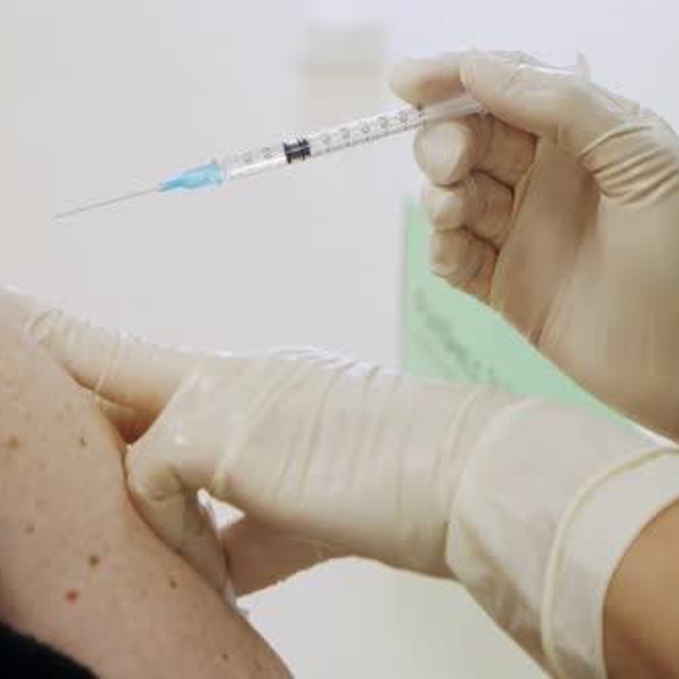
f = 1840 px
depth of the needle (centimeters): 38.6
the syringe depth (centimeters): 39.9
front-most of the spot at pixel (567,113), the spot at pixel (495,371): spot at pixel (567,113)
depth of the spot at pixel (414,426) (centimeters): 33.1
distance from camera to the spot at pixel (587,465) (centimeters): 30.8
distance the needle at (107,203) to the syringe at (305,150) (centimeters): 4.6
